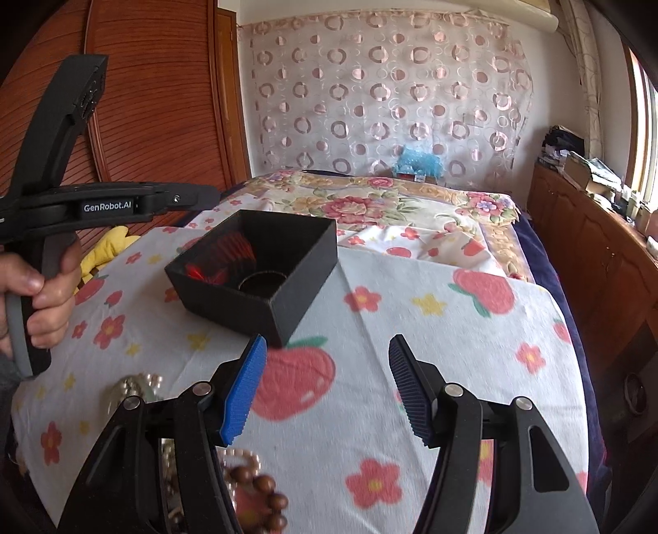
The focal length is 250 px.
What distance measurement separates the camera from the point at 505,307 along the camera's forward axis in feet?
0.716

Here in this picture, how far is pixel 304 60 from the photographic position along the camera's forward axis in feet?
4.810

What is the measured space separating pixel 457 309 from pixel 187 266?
0.274m

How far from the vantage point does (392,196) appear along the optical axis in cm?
115.1

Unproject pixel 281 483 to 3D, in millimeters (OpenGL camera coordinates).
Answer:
(-29, -130, -118)

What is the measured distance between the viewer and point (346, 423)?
5.96 inches

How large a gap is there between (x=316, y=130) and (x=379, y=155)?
1.855ft

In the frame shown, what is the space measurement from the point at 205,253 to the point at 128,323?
131 mm

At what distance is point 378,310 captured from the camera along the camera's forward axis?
0.760 ft

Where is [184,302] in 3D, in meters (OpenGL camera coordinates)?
(-0.148, -0.026, -0.231)

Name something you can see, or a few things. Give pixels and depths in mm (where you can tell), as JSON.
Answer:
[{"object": "cloth", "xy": [411, 329], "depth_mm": 211}, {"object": "brown wooden bead bracelet", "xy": [263, 497]}, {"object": "pale pearl string", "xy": [136, 388]}, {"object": "red cord bracelet", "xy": [216, 276]}, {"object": "black open box", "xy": [296, 263]}, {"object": "dark metal bangle", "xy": [263, 281]}]

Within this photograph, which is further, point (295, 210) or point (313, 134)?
point (313, 134)

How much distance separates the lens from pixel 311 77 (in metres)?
1.551

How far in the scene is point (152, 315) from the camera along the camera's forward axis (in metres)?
0.238

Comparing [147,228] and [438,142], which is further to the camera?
[438,142]

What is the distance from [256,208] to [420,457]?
105.7 centimetres

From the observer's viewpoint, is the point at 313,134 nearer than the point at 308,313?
No

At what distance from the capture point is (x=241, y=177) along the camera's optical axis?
2.122 m
